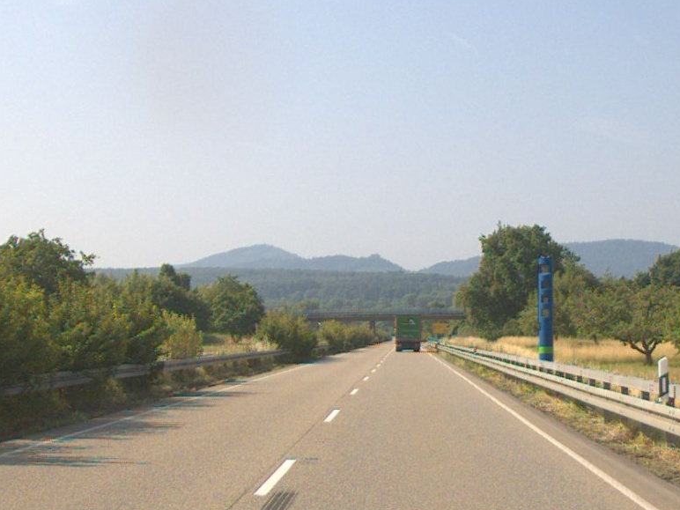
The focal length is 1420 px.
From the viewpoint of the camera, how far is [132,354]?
36.3 m

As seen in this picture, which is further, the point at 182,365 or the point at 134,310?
the point at 182,365

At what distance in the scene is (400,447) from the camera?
64.3 feet

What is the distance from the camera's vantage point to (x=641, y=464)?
1788cm

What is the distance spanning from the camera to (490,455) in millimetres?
18464

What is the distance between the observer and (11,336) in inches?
909

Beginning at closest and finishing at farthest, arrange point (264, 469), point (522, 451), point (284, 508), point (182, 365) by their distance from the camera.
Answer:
point (284, 508)
point (264, 469)
point (522, 451)
point (182, 365)

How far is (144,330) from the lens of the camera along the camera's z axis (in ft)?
122

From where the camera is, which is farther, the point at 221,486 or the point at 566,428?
the point at 566,428

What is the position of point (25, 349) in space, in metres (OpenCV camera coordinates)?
(-5.12, 1.48, 23.61)

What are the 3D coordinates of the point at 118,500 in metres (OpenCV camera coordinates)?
(-2.03, 2.16, 13.17)

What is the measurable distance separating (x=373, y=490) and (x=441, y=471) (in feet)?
7.39

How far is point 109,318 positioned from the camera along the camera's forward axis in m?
31.3

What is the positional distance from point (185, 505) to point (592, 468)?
5.91 m

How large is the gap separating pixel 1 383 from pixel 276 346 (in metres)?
53.1

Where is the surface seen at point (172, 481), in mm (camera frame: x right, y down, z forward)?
(-1745, 2259, 14912)

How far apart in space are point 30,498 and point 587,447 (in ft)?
29.7

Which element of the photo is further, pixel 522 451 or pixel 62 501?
pixel 522 451

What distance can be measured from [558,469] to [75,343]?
14850 millimetres

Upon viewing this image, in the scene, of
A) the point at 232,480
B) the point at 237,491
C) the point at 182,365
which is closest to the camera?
the point at 237,491

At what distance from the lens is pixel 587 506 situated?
507 inches

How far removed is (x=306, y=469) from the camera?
643 inches

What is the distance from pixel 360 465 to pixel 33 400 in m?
11.4
